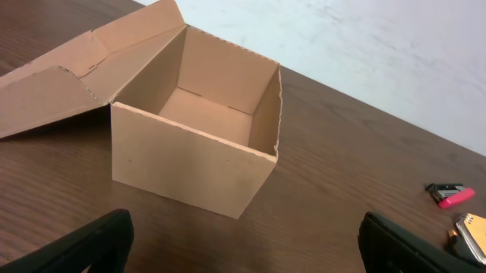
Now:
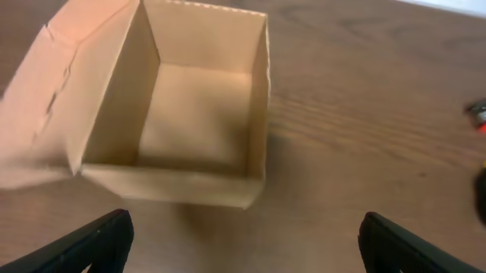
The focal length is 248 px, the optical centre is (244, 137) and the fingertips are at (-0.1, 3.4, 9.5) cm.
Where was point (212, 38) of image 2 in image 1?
[230, 73]
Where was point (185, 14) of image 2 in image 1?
[216, 47]
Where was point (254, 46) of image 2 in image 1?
[264, 86]
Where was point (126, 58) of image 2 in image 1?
[157, 64]
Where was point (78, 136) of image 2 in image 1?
[112, 87]
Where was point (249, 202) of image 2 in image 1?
[247, 204]
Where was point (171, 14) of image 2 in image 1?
[205, 44]
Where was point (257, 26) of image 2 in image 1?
[270, 69]
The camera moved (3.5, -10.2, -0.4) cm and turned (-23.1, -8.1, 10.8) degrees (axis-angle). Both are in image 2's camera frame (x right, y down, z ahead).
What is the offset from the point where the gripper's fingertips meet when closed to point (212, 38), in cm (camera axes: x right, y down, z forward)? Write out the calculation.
Same point in image 1: (230, 73)
Lens distortion: small
With the camera's turn undone = (230, 73) rotated by (23.1, 8.1, -10.8) degrees = (241, -52)
Disparity in y = -52 - 38 = -90 px
Pixels from centre = -52 - 137 = -189 px
Depth = (focal length × move down - pixels from centre × move ahead) / disparity = (248 × (-10.2) - (-189) × (-0.4)) / (-90) = (-2529.6 - 75.6) / (-90) = -2605.2 / (-90) = 28.9 cm
Right of the camera ≈ -3.9 cm
Down from the camera ≈ -11.7 cm
From the fingertips = (right, down, depth) - fingertips = (-3.9, -11.7, 28.9) - (-0.1, 3.4, 9.5) = (-3.8, -15.1, 19.4) cm
Between the fingers? no
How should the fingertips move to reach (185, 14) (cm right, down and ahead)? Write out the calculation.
Same point in image 1: (216, 47)
Lens distortion: small
With the camera's turn undone = (216, 47) rotated by (23.1, 8.1, -10.8) degrees = (217, -85)
Disparity in y = -85 - 14 = -99 px
Pixels from centre = -85 - 137 = -222 px
Depth = (focal length × move down - pixels from centre × move ahead) / disparity = (248 × (-10.2) - (-222) × (-0.4)) / (-99) = (-2529.6 - 88.8) / (-99) = -2618.4 / (-99) = 26.4 cm
Right of the camera ≈ -6.4 cm
Down from the camera ≈ -13.2 cm
From the fingertips = (right, down, depth) - fingertips = (-6.4, -13.2, 26.4) - (-0.1, 3.4, 9.5) = (-6.3, -16.6, 16.9) cm
Between the fingers? no
